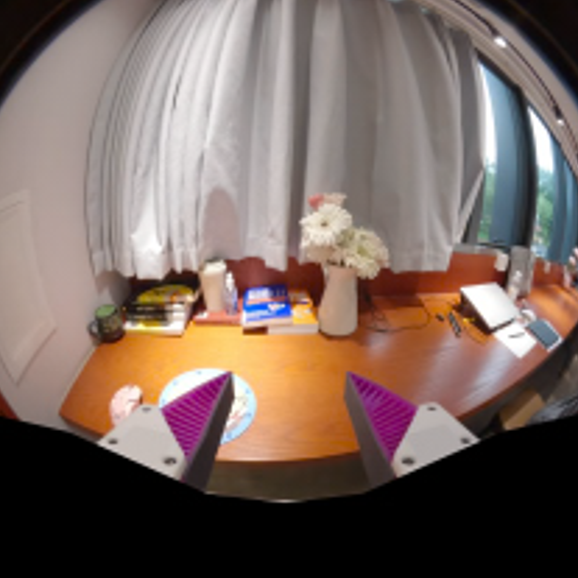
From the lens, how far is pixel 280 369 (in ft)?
1.898

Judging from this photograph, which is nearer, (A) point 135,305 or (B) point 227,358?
(B) point 227,358

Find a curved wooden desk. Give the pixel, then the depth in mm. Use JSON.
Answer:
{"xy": [302, 369], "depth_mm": 581}

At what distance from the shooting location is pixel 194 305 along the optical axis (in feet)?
2.575

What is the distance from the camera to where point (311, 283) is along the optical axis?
88.5 cm

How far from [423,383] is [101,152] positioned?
1.105 meters

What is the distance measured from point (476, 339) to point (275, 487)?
3.441 ft

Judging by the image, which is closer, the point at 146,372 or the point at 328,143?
the point at 146,372

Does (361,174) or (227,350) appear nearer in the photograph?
(227,350)

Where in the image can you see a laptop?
(498, 308)

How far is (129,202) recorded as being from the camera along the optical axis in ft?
1.673

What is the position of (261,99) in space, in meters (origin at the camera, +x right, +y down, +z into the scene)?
(-0.081, -0.566, 0.561)

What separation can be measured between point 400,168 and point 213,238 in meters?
0.591

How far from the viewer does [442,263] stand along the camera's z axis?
0.745 meters

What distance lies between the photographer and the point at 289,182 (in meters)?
0.584

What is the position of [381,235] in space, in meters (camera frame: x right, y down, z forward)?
(0.300, -0.171, 0.743)

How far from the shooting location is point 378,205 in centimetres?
72.4

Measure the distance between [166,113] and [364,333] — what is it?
84.4cm

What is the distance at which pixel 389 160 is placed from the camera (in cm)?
63.3
